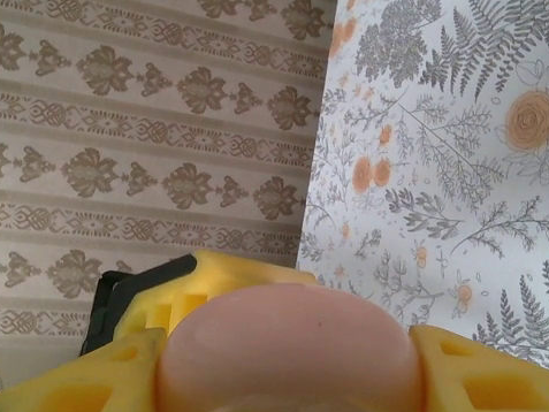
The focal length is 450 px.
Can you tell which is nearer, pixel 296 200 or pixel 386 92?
pixel 386 92

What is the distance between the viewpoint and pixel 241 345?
71mm

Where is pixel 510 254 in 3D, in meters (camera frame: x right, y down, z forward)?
(0.156, 0.032, 0.294)

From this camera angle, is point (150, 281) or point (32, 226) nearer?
point (150, 281)

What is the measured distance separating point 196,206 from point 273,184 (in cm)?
12.3

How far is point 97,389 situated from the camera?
7.1 centimetres

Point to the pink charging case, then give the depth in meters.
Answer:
(290, 350), 0.070 meters

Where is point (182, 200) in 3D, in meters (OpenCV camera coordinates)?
(-0.135, -0.008, 0.662)

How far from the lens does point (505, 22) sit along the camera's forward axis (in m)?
0.32

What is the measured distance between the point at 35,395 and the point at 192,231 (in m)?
0.60

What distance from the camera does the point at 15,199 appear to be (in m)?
0.59

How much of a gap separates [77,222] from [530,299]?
55.2 centimetres

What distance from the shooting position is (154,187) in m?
0.65

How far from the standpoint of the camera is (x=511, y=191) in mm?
298

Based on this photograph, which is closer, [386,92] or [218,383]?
[218,383]

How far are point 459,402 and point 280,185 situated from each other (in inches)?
25.28

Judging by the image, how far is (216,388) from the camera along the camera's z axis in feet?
0.23

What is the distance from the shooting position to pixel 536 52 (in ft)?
0.95
